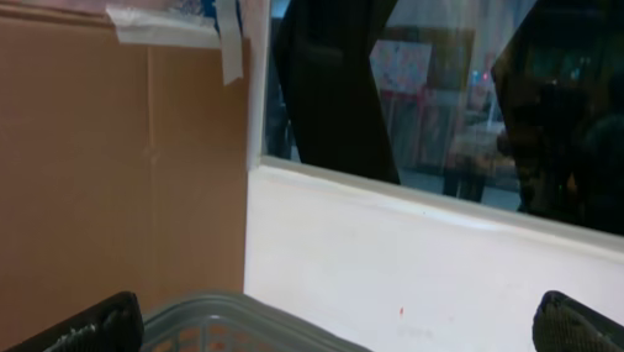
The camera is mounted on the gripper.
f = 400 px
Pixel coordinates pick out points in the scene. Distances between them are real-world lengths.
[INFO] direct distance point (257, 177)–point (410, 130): 31.5 centimeters
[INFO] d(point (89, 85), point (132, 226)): 20.5 centimeters
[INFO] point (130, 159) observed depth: 56.2 centimeters
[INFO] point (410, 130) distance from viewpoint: 64.5 centimeters
